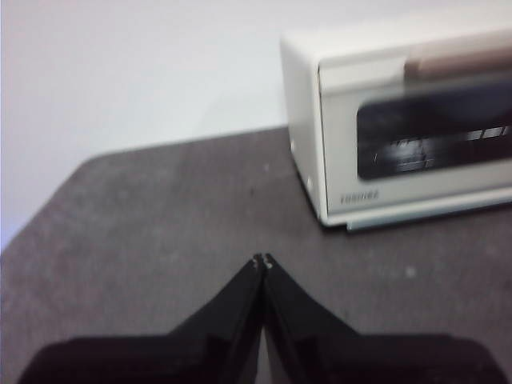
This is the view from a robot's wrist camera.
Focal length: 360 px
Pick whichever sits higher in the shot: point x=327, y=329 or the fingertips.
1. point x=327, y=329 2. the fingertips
2.

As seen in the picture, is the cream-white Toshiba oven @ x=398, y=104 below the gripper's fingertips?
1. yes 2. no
2.

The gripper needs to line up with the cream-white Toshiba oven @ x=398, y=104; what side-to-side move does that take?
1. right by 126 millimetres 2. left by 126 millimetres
1.

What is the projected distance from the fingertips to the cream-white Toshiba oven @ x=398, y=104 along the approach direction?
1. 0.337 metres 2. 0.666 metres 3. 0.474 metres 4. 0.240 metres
4.

